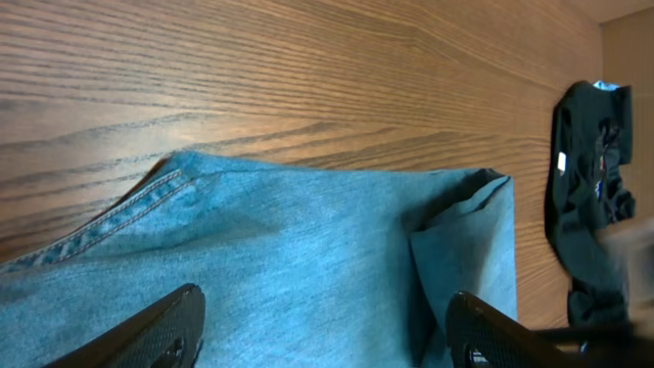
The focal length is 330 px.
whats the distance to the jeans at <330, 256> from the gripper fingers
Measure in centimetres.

15.3 centimeters

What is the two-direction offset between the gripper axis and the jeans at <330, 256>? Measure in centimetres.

0.3 centimeters right, 8.4 centimeters down

